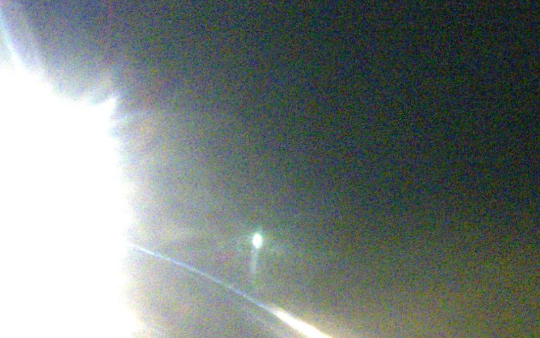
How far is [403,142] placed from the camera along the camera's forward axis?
50.9 meters

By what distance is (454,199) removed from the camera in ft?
136

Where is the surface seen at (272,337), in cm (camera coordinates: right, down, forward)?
(3, 190, 2572)

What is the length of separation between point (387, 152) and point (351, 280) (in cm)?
1671

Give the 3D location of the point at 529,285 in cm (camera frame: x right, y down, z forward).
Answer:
(294, 131, 2586)

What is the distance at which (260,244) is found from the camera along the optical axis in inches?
1784

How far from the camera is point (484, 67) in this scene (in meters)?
45.9

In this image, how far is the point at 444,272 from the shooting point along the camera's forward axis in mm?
32396

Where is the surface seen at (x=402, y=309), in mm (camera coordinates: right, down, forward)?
(1770, 1861, 30383)

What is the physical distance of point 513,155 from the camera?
41007 millimetres

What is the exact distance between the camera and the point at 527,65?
4076 cm

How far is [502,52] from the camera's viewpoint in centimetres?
4606

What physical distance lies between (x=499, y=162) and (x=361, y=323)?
16.6 metres

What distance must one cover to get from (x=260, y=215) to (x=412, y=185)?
6354mm

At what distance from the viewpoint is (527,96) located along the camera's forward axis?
4053 cm
